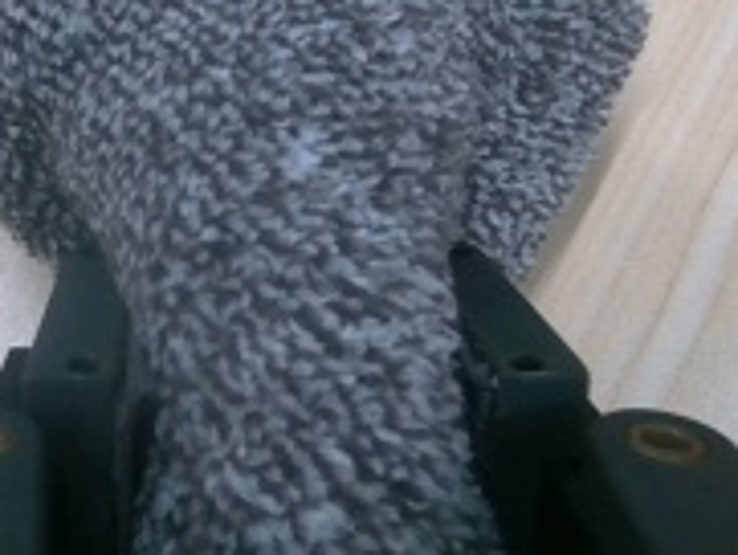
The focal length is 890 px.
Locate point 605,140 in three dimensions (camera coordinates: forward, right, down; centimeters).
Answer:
(14.0, 3.4, -2.0)

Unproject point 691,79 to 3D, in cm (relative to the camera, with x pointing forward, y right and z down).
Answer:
(14.5, 4.7, -3.0)

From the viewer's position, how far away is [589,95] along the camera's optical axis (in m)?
0.107

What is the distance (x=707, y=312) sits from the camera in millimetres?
134

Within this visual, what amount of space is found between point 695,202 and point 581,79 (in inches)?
1.61

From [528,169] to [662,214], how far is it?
4.2cm

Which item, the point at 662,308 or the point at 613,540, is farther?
the point at 662,308

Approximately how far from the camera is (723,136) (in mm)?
143

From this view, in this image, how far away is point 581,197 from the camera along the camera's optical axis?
13.6 centimetres

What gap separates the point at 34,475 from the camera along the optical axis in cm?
6.3

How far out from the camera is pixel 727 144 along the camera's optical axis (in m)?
0.143

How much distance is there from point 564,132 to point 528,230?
1.2 centimetres

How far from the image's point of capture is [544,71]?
0.105 meters

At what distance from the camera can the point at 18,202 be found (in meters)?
0.097
